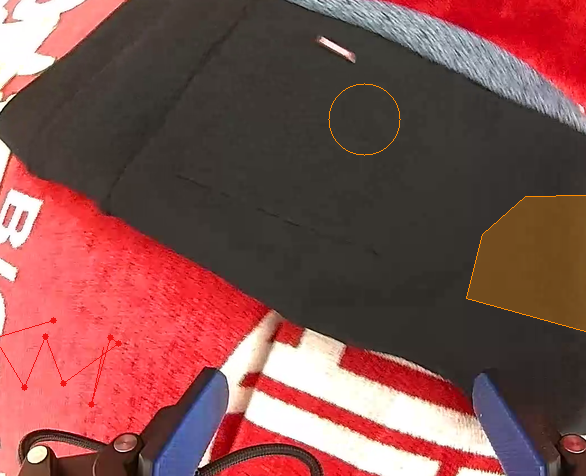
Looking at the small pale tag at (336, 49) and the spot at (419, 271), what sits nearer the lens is the spot at (419, 271).
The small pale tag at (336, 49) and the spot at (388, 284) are 16.9 cm apart.
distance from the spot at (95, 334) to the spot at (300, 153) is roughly 18.0 cm
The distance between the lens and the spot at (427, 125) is 20.1 cm.
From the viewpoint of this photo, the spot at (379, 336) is 16.9 cm away.
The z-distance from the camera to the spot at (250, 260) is 18.5 cm.
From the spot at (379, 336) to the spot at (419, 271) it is 4.2 cm.
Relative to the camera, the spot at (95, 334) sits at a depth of 20.4 cm.
